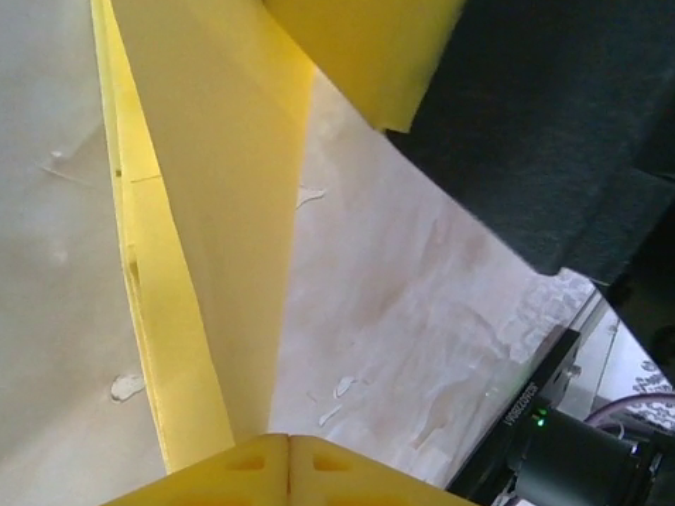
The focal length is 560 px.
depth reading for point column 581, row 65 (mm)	75
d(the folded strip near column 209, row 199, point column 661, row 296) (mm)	77
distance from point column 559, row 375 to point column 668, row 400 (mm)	305
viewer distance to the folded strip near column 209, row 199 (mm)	101
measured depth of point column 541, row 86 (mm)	77
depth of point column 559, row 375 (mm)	413
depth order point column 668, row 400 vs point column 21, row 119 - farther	point column 668, row 400
